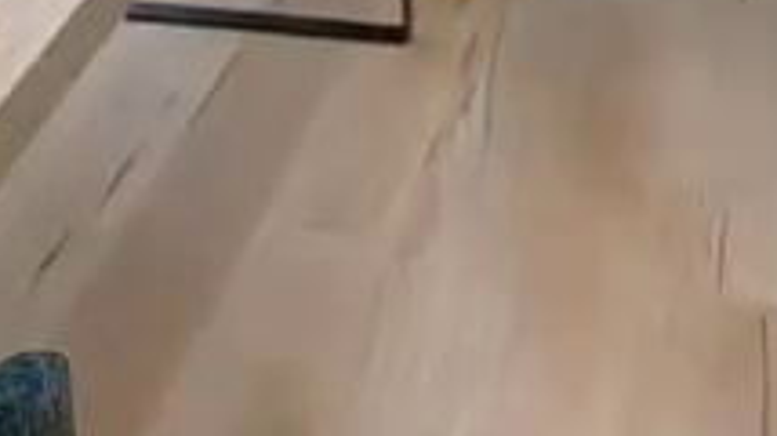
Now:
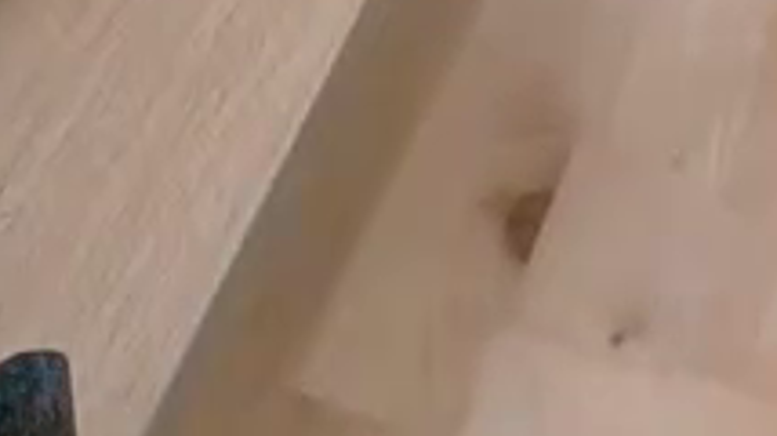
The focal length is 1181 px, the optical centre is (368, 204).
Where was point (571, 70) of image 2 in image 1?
[309, 368]
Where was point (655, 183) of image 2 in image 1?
out of view
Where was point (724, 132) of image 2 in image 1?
[470, 419]
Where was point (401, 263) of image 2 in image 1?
out of view
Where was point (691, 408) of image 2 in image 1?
out of view
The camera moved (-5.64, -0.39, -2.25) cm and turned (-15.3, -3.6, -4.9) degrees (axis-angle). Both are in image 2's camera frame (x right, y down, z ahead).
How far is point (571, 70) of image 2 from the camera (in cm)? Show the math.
Match in image 1: (309, 368)
Lens distortion: small
Corrected for the turn = (309, 368) rotated by (15.3, 3.6, 4.9) degrees = (383, 49)
Parallax in x = 383 - 571 = -188 px
Pixels from centre = 383 - 368 = 15 px
Depth = (focal length · move right - pixels from centre · move ahead) / parallax = (1181 · (-5.64) - 15 · (-2.25)) / (-188) = (-6660.84 - (-33.75)) / (-188) = -6627.09 / (-188) = 35.3 cm
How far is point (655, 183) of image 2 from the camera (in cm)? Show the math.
Match in image 1: out of view, so can't triangulate
Depth by eye ≈ 32.8 cm
